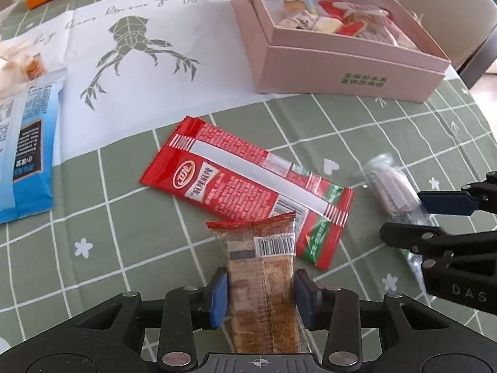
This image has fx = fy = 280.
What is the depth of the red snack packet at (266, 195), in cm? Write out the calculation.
True size ≈ 14.2 cm
Edges: (163, 146), (341, 231)
Apparent size = √((341 - 163)² + (231 - 146)²) = 197 px
Depth = focal length × true size / apparent size = 280 × 14.2 / 197 = 20.2 cm
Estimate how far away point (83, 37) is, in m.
0.246
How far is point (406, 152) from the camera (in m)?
0.236
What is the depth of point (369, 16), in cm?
23.8
